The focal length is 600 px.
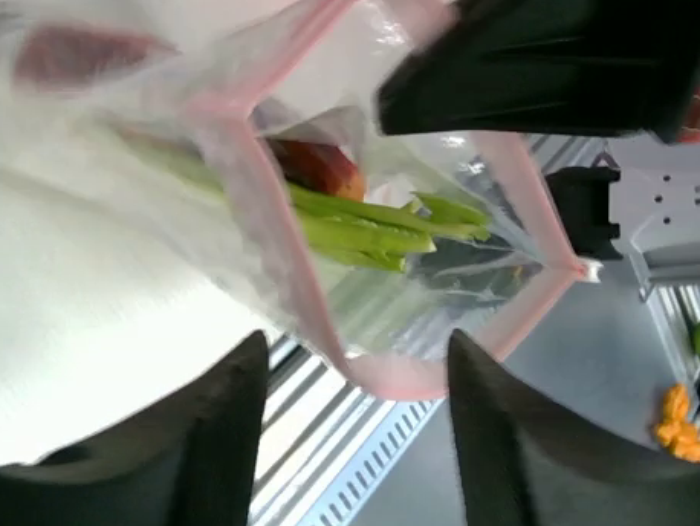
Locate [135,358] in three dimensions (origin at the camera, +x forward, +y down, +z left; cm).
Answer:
(37.7, 6.0, 13.5)

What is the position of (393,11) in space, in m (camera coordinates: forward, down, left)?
(0.166, -0.070, -0.012)

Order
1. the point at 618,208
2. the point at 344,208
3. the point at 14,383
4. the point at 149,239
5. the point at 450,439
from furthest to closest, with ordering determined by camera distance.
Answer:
1. the point at 450,439
2. the point at 618,208
3. the point at 149,239
4. the point at 14,383
5. the point at 344,208

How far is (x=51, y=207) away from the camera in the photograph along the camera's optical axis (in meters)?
0.353

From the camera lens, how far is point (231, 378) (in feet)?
0.357

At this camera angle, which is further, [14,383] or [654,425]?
[654,425]

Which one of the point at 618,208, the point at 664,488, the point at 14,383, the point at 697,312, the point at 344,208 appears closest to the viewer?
the point at 664,488

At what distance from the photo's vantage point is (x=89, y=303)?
36.2 centimetres

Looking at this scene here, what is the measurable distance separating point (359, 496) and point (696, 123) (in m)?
0.398

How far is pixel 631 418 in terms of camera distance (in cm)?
77.8

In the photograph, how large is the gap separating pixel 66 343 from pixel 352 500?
0.827 feet

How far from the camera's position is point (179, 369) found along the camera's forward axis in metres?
0.395

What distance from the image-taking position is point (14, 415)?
0.332 metres

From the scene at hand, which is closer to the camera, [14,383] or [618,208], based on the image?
[14,383]

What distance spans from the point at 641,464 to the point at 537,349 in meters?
0.614

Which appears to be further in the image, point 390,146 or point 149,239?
point 149,239

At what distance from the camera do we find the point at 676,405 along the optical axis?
826mm

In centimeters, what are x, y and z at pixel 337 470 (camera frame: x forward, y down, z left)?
(46.8, 16.3, 1.0)

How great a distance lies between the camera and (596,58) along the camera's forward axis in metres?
0.164

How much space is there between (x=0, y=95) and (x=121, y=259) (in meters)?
0.112

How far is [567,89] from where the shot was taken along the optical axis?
173 millimetres

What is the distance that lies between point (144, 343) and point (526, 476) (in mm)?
341

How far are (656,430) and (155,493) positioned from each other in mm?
890
